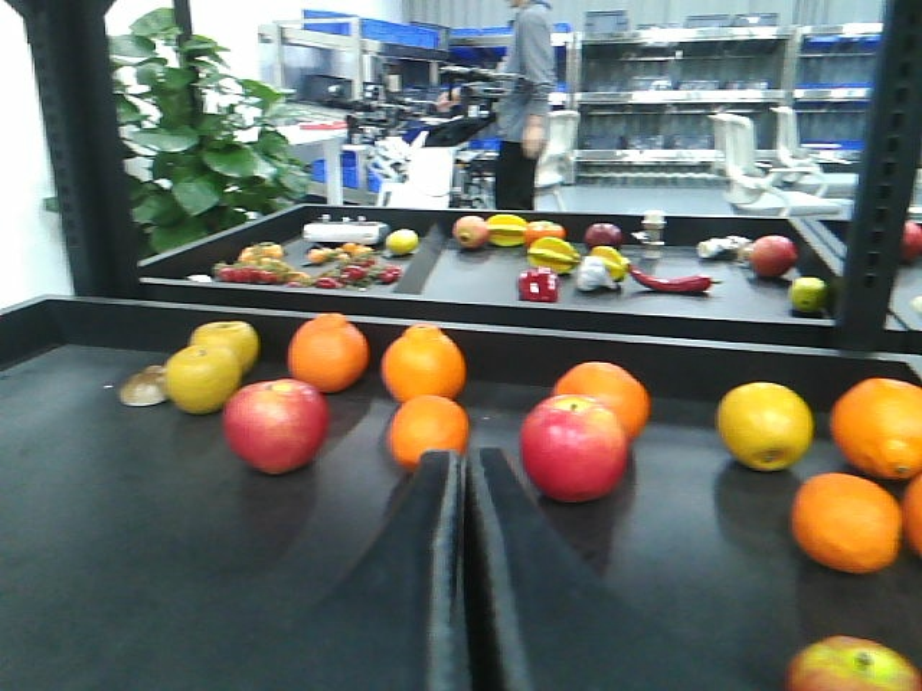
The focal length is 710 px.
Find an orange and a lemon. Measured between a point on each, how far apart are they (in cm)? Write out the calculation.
Orange: at (846, 518), depth ≈ 53.0 cm
Lemon: at (764, 418), depth ≈ 66.7 cm
Difference in the image plane ≈ 5.6 cm
Depth difference = 66.7 - 53.0 = 13.7 cm
Straight-line distance = √(difference in the image plane² + depth difference²) = √(5.6² + 13.7²) = 14.8 cm
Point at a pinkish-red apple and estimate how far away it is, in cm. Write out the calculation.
Pixel: (277, 421)
Edges: (225, 434), (327, 419)
Size in the image = √((327 - 225)² + (434 - 419)²) = 103 px
Real size ≈ 9.5 cm
Depth = focal length · real size / size in the image = 710 · 9.5 / 103 = 65.5 cm
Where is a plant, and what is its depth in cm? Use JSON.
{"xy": [209, 161], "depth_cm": 235.5}
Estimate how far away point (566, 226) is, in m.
1.620
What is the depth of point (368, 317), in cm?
95.6
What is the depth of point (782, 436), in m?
0.661
